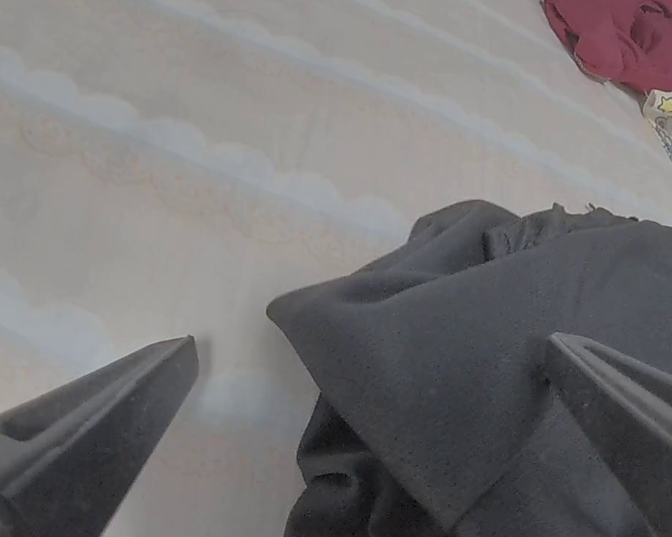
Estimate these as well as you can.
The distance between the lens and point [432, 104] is 18.9cm.
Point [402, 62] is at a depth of 19.3cm.
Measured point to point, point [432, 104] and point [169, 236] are 14.9cm apart.
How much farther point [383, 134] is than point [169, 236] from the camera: 4.6cm.
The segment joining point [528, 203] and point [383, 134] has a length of 9.1cm.
